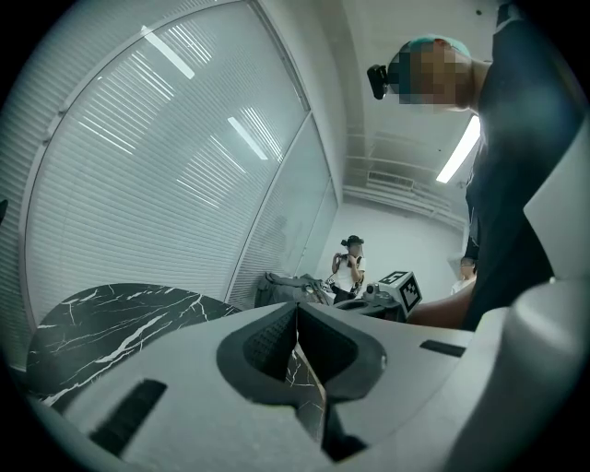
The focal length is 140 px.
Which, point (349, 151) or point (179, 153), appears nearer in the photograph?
point (179, 153)

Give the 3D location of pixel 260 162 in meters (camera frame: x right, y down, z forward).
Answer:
(-0.223, -0.457, 0.810)

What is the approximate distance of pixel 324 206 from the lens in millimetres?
2163

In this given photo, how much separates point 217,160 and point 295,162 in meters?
0.728

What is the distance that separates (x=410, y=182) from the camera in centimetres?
201.7

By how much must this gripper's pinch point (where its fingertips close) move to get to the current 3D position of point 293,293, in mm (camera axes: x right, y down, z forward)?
(-24, 407, 925)

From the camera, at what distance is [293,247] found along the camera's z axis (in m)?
1.587

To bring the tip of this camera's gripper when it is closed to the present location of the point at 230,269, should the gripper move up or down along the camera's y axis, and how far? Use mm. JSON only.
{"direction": "down", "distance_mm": 174}

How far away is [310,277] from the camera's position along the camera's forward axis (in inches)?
62.28

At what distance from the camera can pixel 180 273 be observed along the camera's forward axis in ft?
1.801

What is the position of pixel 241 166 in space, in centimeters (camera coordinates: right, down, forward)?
(-30.0, -38.2, 70.4)

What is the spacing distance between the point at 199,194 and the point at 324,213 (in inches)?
77.22

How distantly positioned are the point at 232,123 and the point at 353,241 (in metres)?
1.666

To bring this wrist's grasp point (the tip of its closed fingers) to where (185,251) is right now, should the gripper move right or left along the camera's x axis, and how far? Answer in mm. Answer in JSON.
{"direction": "left", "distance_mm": 530}

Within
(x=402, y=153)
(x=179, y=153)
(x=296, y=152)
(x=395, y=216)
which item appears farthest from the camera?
(x=395, y=216)

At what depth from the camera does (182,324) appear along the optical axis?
1.113 feet

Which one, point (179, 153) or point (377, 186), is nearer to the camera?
point (179, 153)

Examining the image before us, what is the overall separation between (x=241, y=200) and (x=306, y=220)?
1019 mm

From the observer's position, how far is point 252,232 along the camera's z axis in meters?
0.915

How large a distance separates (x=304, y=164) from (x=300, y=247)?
975 mm

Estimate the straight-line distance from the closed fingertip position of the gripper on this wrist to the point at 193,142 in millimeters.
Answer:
704

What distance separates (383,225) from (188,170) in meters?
3.221

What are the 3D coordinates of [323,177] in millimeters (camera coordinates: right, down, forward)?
(367, -770, 1771)

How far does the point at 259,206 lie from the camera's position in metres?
0.927

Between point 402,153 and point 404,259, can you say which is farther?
point 404,259

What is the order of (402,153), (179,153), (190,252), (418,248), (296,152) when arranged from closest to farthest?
1. (179,153)
2. (190,252)
3. (296,152)
4. (402,153)
5. (418,248)

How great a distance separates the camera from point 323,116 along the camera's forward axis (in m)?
1.227
